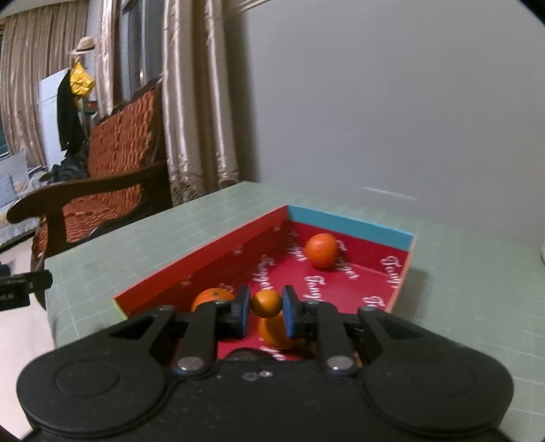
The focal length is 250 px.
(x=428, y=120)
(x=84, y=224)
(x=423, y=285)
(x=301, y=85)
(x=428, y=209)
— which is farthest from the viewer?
(x=84, y=224)

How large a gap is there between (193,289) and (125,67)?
2.059 m

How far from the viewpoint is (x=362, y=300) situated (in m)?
0.237

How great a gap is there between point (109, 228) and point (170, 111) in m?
0.418

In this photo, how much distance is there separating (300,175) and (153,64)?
1.262 metres

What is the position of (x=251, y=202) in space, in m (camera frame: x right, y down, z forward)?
(-0.029, -0.059, 0.522)

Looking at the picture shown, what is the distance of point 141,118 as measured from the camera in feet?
2.674

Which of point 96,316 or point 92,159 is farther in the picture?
point 92,159

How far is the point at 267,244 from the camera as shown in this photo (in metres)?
0.311

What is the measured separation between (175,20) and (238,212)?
23.67 inches

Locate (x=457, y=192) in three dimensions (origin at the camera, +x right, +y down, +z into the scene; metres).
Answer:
(0.358, -0.072, 0.374)

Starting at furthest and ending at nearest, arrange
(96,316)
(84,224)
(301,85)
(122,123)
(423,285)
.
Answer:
1. (122,123)
2. (84,224)
3. (301,85)
4. (423,285)
5. (96,316)

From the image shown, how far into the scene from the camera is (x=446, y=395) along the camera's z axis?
36mm

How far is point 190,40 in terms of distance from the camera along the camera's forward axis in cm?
54.2

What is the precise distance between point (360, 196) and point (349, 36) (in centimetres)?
35.9

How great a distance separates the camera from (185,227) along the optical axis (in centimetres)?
42.7

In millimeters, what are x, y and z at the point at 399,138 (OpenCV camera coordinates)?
(260, -181, 425)

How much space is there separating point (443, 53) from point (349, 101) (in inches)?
9.30

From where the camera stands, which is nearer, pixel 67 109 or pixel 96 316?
pixel 96 316

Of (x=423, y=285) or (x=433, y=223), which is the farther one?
(x=433, y=223)

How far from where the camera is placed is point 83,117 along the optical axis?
1.736 m

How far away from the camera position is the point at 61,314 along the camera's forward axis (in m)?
0.217

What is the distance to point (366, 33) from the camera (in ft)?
1.219
